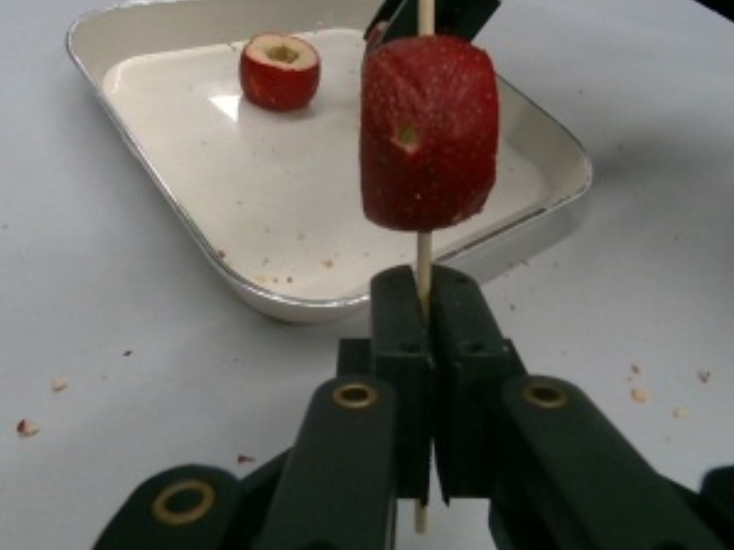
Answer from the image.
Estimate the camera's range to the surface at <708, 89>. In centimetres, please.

32.2 cm

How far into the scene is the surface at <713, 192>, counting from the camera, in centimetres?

24.4 cm

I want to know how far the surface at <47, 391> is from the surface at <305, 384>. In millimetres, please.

58 mm

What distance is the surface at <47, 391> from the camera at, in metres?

0.117 m

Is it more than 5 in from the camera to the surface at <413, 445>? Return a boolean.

false

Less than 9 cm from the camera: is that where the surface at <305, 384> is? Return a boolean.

false

